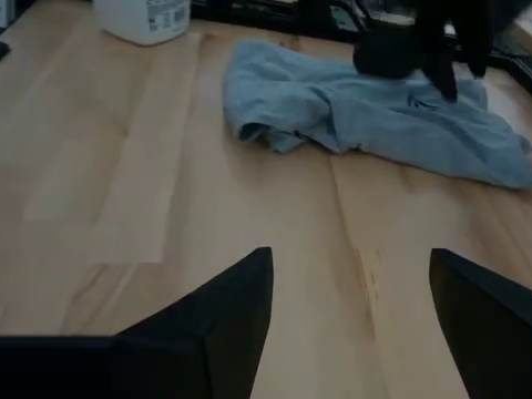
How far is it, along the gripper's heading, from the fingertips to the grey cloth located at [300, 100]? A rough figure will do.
~24 cm.
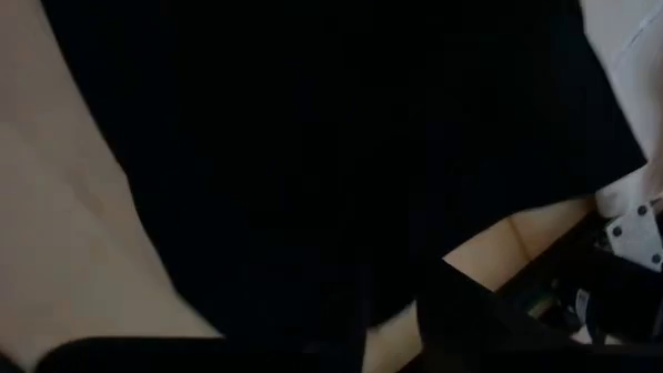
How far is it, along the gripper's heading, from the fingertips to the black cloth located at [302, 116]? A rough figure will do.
~12 cm.
